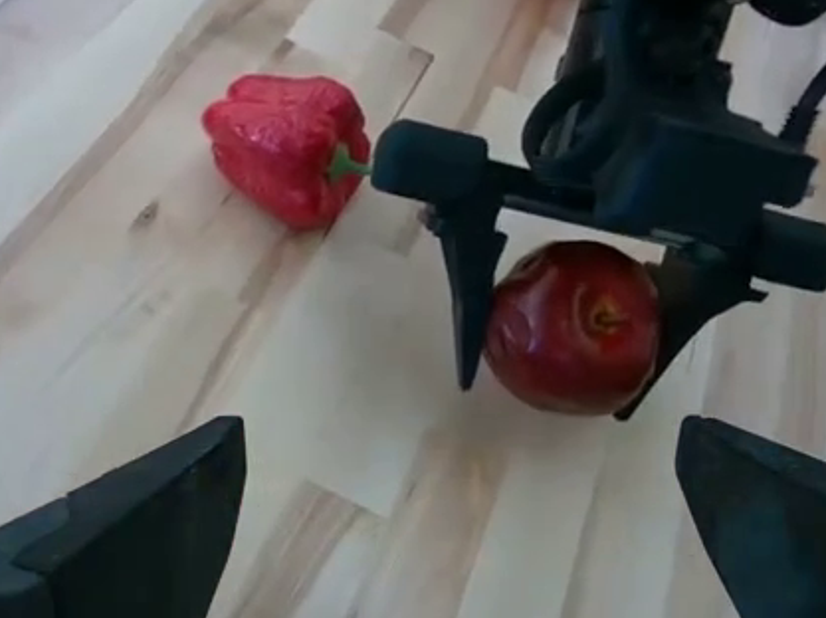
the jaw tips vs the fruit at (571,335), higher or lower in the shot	lower
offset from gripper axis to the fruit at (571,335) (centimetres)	5.0 right, 2.7 down
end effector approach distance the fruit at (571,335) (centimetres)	12.6
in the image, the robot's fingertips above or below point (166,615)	above
